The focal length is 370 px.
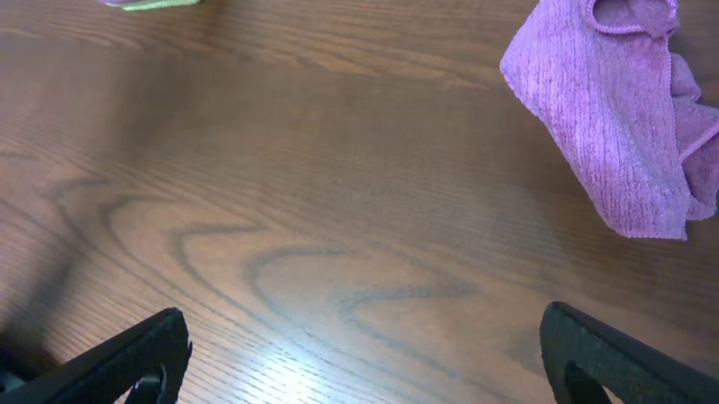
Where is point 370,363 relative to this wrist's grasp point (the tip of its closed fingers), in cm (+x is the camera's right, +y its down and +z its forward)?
(1.1, 9.3, 19.1)

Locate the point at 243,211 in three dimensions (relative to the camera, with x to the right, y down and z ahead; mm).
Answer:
(-112, 11, 360)

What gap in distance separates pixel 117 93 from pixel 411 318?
0.458m

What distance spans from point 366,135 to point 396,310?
0.163m

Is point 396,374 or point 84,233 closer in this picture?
point 396,374

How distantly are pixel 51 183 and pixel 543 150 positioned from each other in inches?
21.85

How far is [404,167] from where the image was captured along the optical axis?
0.329m

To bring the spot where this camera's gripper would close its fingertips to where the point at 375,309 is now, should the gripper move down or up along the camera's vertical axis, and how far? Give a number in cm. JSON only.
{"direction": "down", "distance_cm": 5.4}

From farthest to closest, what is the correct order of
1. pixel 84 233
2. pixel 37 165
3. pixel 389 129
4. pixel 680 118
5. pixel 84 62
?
pixel 84 62
pixel 37 165
pixel 84 233
pixel 389 129
pixel 680 118

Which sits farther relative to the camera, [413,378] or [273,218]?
[273,218]

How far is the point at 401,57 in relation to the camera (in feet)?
1.206

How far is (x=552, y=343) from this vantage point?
0.282 ft

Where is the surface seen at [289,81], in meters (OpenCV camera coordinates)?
(-0.073, -0.130, 0.397)

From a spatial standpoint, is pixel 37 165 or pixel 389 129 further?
pixel 37 165

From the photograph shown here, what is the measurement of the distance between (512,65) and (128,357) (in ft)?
1.047

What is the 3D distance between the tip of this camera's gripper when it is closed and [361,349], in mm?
214

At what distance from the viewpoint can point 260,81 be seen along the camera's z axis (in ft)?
1.337

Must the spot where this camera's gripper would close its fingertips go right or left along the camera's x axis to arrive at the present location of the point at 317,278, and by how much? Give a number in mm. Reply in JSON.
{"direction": "left", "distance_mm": 34}

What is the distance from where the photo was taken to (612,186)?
22.7 centimetres

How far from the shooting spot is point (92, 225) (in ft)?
1.339

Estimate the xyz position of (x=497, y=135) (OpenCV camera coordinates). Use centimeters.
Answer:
(12.2, -5.7, 31.6)

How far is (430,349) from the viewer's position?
27.7 centimetres

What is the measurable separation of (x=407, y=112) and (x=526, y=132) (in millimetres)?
106

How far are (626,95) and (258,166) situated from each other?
0.315m

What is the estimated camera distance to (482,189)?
305 mm

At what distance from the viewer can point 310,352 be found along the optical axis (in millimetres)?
301

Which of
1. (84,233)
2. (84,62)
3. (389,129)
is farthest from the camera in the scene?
(84,62)
